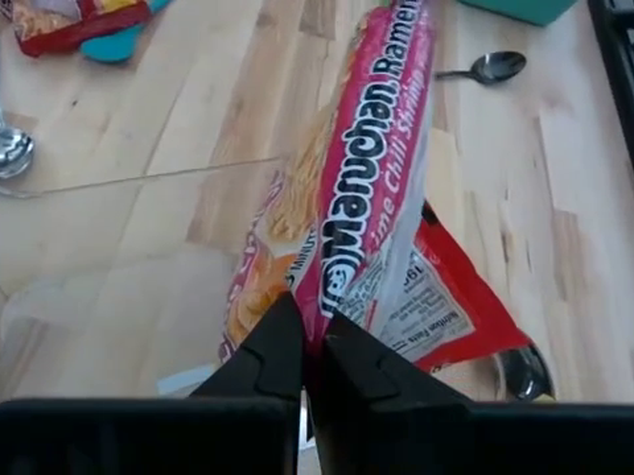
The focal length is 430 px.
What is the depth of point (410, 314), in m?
0.200
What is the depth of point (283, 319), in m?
0.086
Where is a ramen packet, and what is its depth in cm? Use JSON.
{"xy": [56, 24], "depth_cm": 34.9}
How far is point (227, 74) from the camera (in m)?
0.395
